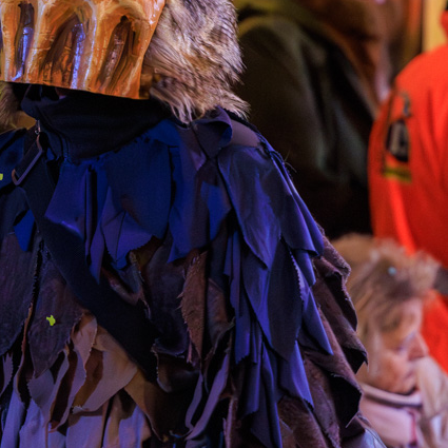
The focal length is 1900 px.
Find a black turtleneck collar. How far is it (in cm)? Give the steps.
Position in the image: (89, 120)
Edges: (23, 111), (169, 116)
Size in the image = √((169 - 23)² + (116 - 111)²) = 146 px
Actual size ≈ 19.7 cm
Distance = focal length × actual size / size in the image = 1900 × 19.7 / 146 = 256.4 cm
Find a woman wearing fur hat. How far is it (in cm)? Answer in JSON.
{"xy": [323, 38], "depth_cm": 378.3}
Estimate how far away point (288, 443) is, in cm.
250.4
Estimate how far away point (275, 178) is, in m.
2.563
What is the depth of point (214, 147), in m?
2.557
